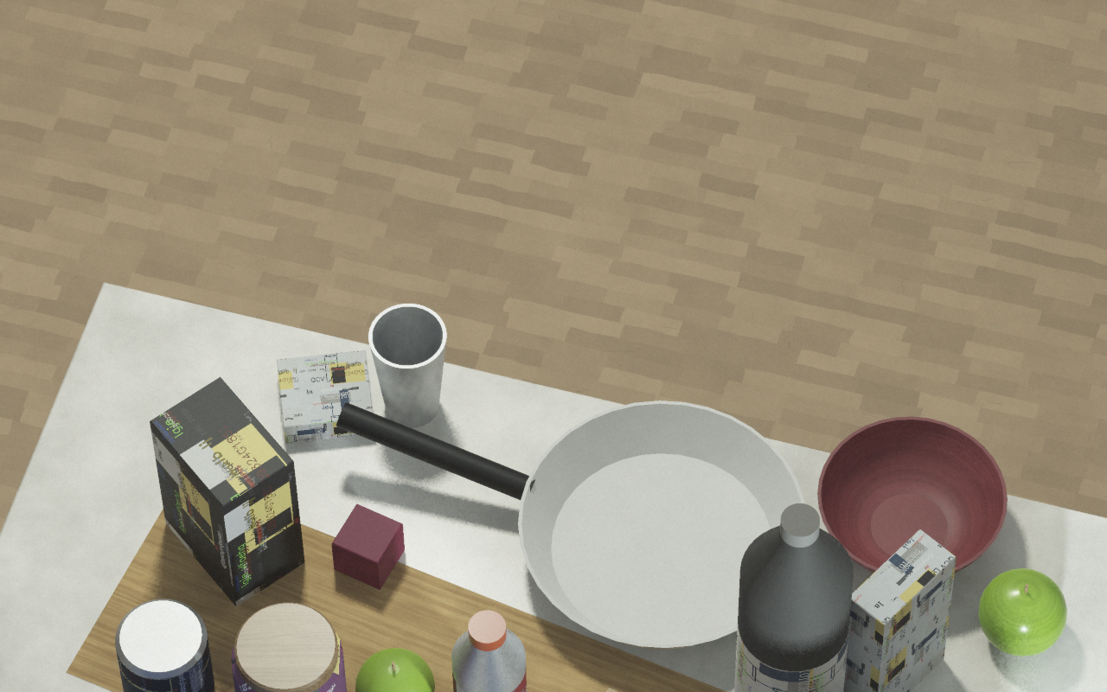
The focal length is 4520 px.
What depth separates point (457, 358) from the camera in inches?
194.04

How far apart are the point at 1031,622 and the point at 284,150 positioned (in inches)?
64.30

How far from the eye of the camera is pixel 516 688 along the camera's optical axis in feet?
11.837

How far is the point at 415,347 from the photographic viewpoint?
12.587ft

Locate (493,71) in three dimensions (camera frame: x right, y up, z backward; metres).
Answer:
(-0.068, 0.313, -5.145)

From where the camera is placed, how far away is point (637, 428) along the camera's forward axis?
3822 mm

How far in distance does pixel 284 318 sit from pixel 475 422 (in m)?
1.130

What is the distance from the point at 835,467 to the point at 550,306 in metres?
1.218

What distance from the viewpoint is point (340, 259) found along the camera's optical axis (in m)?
5.002

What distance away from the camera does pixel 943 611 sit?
11.969 feet

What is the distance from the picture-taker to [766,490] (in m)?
3.797

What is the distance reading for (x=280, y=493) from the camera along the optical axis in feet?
12.045

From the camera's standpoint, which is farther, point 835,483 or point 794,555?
point 835,483

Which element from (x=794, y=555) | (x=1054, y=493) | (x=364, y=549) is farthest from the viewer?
(x=1054, y=493)

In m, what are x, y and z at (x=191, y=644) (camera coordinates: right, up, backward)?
(-0.290, -0.239, -3.613)

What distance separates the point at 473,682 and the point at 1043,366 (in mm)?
1476

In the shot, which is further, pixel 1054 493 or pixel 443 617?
pixel 1054 493
